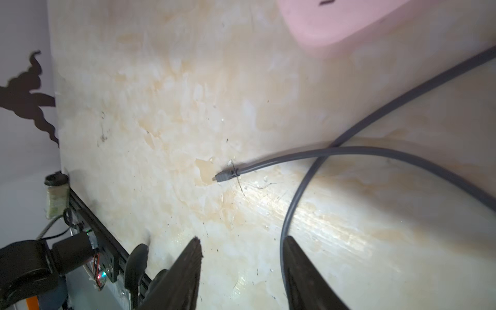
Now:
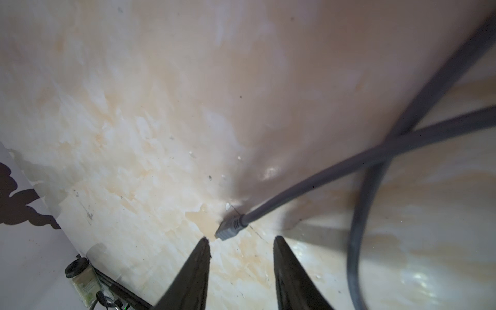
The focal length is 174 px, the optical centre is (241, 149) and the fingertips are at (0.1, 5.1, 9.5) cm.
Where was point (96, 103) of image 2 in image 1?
[171, 62]
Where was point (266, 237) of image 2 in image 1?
[245, 191]
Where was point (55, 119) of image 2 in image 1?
[126, 56]
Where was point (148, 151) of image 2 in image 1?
[192, 107]
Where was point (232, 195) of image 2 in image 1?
[236, 156]
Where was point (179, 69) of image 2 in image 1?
[240, 71]
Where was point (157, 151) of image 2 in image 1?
[199, 110]
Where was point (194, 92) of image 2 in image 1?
[243, 87]
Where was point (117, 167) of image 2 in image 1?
[159, 109]
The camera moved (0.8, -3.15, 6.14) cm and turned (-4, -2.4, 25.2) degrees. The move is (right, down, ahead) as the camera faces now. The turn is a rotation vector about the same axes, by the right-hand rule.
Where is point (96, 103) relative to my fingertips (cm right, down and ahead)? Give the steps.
In image 1: (171, 62)
Lens distortion: small, but non-square pixels can throw off triangulation
Depth ≈ 13.9 cm
Right of the camera ≈ -11.6 cm
Down from the camera ≈ -3.4 cm
Offset = (right, down, depth) - fingertips = (-11.6, -3.4, 13.9) - (0.1, 5.1, 9.5) = (-11.7, -8.5, 4.4) cm
If I closed now, would that point be between the fingertips? no
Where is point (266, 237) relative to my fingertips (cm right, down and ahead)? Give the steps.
In image 1: (245, 191)
Lens distortion: small
Corrected for the turn = (245, 191) rotated by (4, 2.4, -25.2) degrees = (267, 172)
Shift in y = 172 - 237 = -65 px
Pixels from centre = 172 - 149 = 23 px
Depth = (focal length · move down - pixels from centre · move ahead) / shift = (174 · (-3.15) - 23 · 6.14) / (-65) = (-548.1 - 141.22) / (-65) = -689.32 / (-65) = 10.6 cm
Right of the camera ≈ 1.5 cm
Down from the camera ≈ 5.0 cm
Offset = (right, down, depth) - fingertips = (1.5, 5.0, 10.6) - (0.1, 5.1, 9.5) = (1.4, -0.1, 1.1) cm
If I closed now, would that point be between the fingertips? maybe
